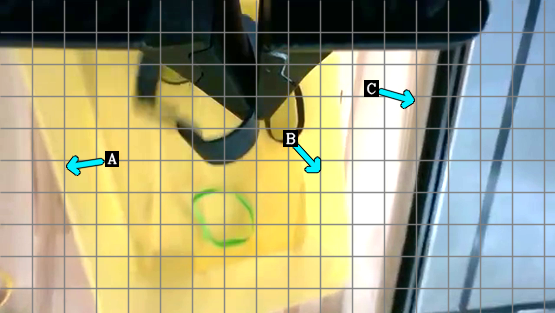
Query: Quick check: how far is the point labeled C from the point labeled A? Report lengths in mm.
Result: 327
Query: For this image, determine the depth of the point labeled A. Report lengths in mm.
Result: 223
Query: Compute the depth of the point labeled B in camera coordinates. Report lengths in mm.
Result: 263
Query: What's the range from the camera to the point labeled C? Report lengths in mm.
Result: 300
